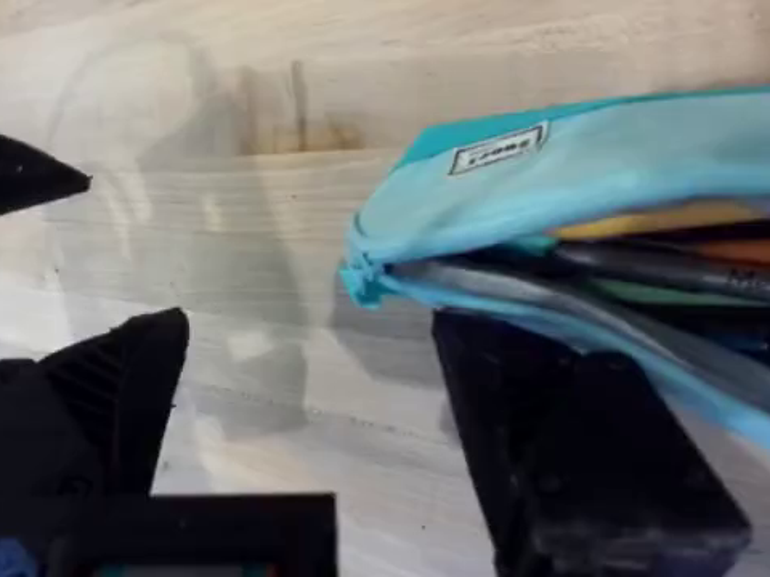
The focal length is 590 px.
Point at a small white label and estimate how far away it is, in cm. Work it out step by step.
Position in the image: (499, 149)
Endpoints: (453, 163), (546, 134)
Span in the image = √((546 - 453)² + (163 - 134)²) = 97 px
True span ≈ 3.3 cm
Distance from the camera = focal length · true span / span in the image = 590 · 3.3 / 97 = 20.1 cm
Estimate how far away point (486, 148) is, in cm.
21.2
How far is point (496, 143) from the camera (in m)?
0.210
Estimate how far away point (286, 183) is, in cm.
31.0
